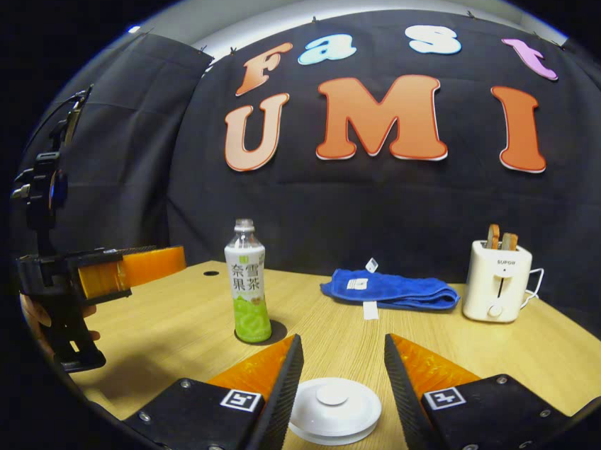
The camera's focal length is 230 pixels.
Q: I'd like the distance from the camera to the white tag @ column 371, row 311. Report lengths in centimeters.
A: ~43.2 cm
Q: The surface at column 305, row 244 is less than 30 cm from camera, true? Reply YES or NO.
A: NO
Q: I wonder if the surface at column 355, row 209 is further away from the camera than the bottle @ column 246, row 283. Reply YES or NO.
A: YES
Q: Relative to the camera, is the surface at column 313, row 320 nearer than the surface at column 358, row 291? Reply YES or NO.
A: YES
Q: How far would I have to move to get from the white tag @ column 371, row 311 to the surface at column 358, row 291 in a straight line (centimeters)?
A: ~8.4 cm
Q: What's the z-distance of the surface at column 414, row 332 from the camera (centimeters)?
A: ~32.2 cm
